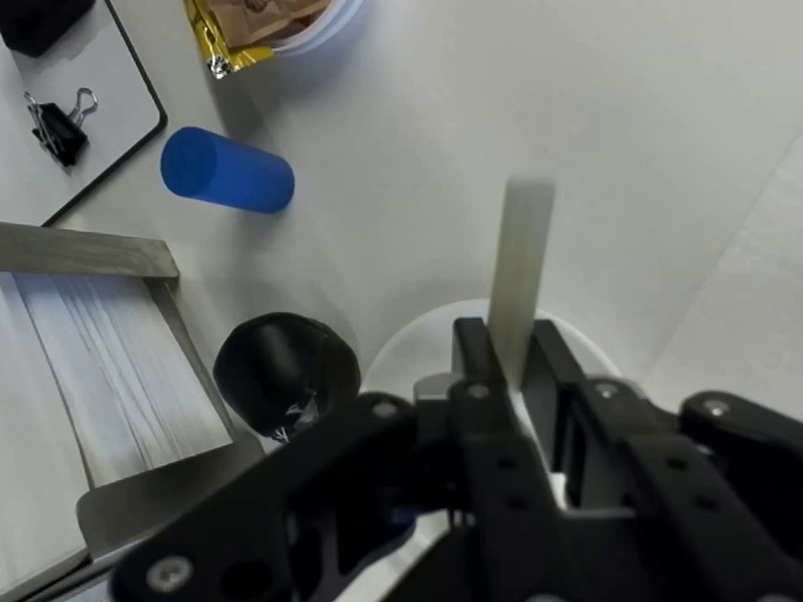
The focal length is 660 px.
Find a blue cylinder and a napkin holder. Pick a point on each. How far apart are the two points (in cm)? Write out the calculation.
Blue cylinder: pixel (229, 170), depth ≈ 28.2 cm
Napkin holder: pixel (77, 253), depth ≈ 30.0 cm
Offset across the image ≈ 8.1 cm
Depth offset = 30.0 − 28.2 = 1.8 cm
Straight-line distance = √(offset across the image² + depth offset²) = √(8.1² + 1.8²) = 8.3 cm
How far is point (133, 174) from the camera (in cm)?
37.2
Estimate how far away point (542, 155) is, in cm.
28.1
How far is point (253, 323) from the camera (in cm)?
28.8
